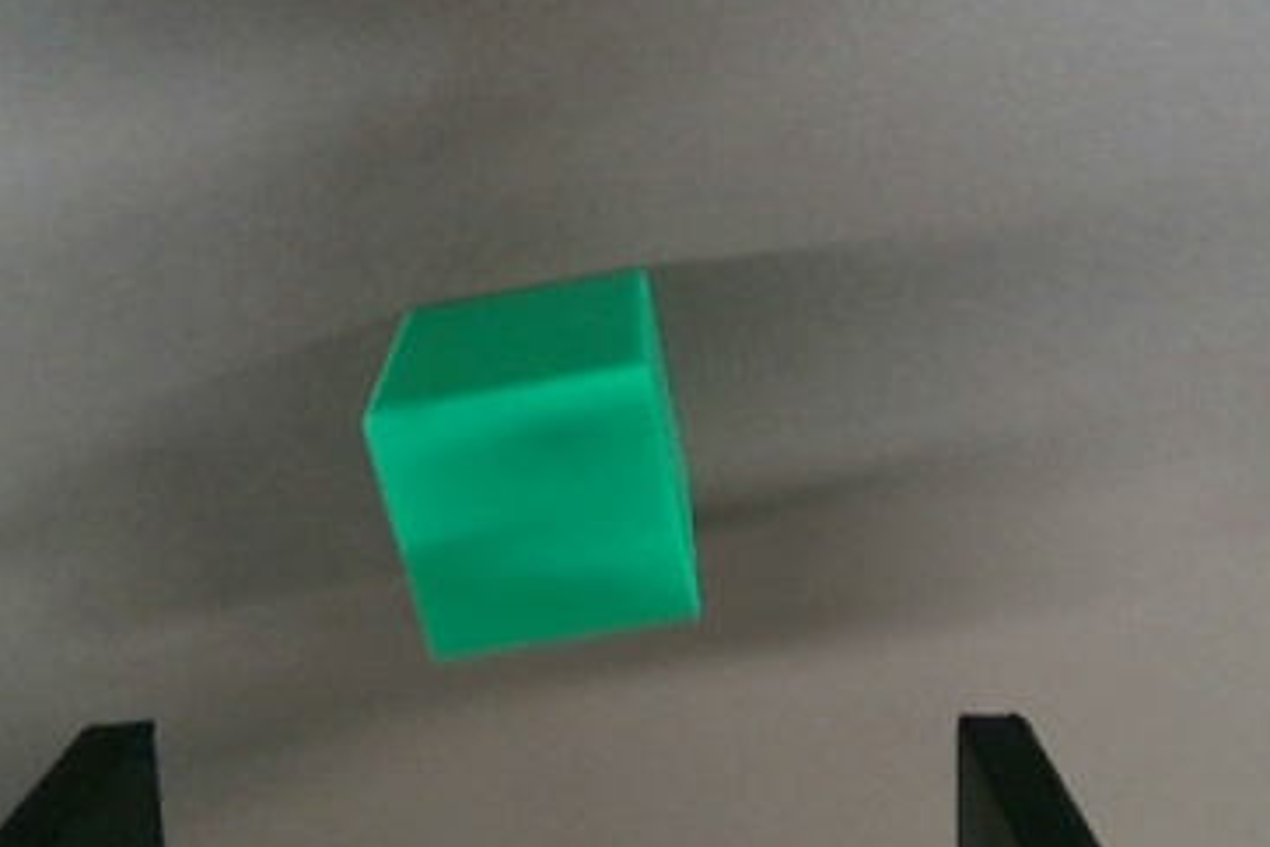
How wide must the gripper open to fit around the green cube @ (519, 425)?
roughly 1.4 inches
